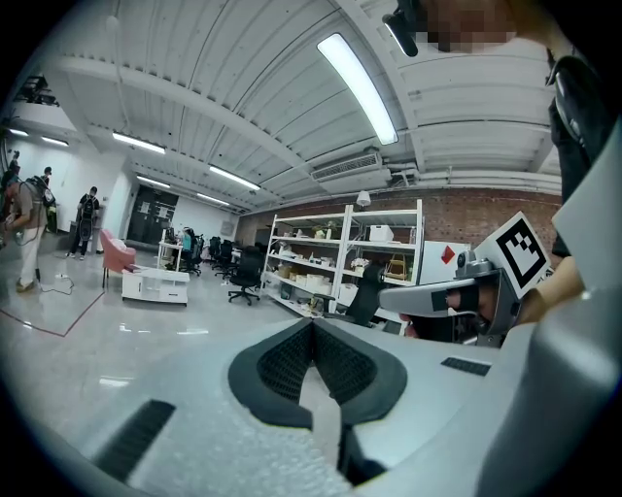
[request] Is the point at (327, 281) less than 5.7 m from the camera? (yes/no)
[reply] Yes.
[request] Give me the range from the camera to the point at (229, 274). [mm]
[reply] 4327 mm.
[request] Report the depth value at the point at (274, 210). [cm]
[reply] 498.0 cm.
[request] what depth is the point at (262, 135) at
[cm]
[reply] 192.5 cm.
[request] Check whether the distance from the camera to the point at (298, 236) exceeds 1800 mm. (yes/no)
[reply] Yes.
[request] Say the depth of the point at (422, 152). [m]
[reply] 1.487 m.
